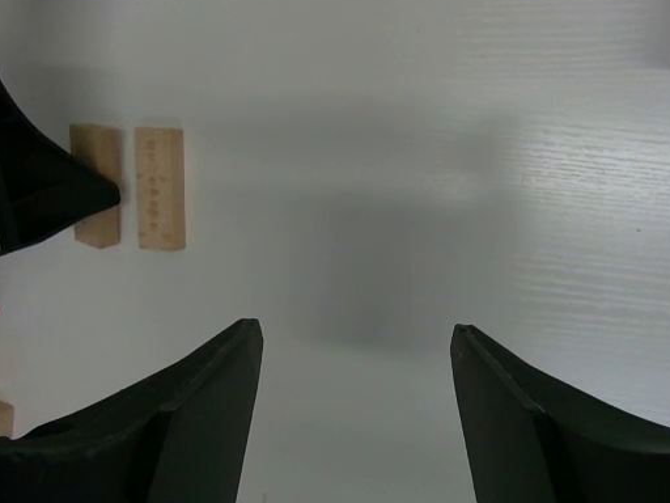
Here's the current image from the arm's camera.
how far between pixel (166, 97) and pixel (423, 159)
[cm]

The distance is about 16.0 centimetres.

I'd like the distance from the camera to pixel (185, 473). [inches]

Roughly 3.4 inches.

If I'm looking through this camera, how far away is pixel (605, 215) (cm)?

Close to 25.6 centimetres.

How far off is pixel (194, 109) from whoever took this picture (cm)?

It's roughly 31.2 centimetres from the lens.

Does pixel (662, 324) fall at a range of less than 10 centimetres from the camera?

No

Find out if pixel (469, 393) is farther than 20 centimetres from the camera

No

